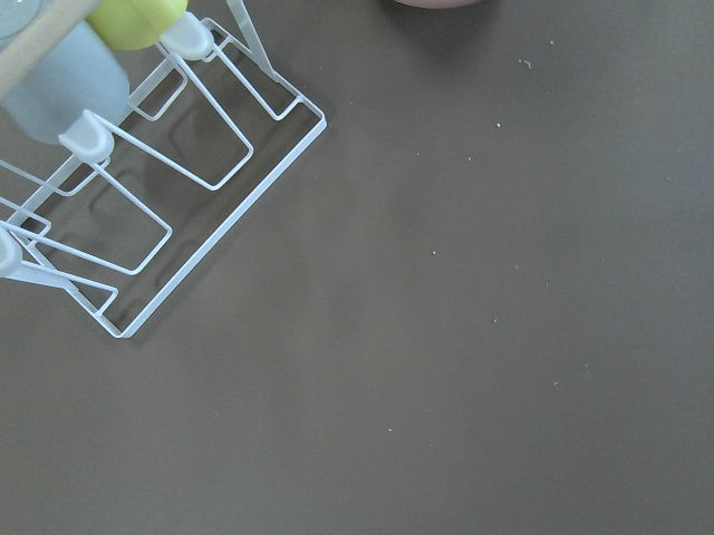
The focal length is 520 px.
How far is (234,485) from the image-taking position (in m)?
0.369

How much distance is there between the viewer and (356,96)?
40.5 centimetres

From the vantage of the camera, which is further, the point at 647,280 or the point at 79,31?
the point at 647,280

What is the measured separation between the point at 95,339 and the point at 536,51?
40.2 cm

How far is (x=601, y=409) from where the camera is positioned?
362 mm

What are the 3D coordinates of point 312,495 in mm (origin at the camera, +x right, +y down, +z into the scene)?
(-31, 158, 365)

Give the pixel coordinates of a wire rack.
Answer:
(167, 201)

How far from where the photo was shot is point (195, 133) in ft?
1.338

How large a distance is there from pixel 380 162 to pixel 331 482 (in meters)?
0.237

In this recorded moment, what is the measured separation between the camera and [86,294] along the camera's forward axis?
0.394 metres

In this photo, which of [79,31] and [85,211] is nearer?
[79,31]

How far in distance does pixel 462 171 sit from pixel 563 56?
0.121 metres

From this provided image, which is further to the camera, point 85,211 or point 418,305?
point 85,211

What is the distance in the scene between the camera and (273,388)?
37.7cm

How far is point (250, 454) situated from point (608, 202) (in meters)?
0.319

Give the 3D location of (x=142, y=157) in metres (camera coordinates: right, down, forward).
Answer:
(-0.169, -0.089, 0.408)

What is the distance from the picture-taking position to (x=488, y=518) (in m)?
0.356

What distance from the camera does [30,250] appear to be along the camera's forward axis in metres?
0.401
